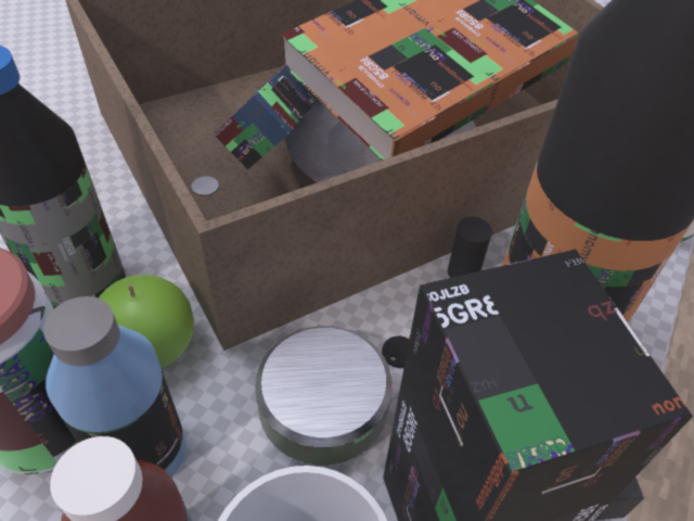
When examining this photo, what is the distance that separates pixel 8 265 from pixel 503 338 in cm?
23.8

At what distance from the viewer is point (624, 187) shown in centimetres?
29.7

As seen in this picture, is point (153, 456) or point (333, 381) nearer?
point (153, 456)

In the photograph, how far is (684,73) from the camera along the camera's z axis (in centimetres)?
25.6

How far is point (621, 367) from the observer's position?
22.6cm

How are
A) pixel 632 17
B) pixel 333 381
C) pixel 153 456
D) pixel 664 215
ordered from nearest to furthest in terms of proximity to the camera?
1. pixel 632 17
2. pixel 664 215
3. pixel 153 456
4. pixel 333 381

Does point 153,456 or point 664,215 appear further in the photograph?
point 153,456

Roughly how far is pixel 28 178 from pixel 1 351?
0.354 ft

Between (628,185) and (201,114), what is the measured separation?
432mm

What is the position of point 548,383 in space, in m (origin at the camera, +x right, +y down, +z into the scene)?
(0.070, 0.043, 0.221)

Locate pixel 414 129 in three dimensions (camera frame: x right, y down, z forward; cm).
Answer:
(4.7, -9.0, 44.1)

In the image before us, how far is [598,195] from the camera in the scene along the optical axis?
12.12 inches

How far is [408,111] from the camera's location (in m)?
0.448

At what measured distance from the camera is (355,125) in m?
0.472

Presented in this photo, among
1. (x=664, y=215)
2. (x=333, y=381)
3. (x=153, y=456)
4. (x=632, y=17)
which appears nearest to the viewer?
(x=632, y=17)

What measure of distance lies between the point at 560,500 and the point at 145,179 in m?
0.372

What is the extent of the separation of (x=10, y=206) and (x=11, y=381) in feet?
0.369

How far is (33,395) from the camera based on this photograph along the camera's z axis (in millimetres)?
335

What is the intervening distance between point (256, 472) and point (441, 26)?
354 millimetres

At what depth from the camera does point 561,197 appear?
12.85 inches

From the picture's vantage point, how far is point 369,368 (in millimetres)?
405

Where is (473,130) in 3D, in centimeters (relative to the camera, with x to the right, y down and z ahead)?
(8.5, -8.7, 42.8)
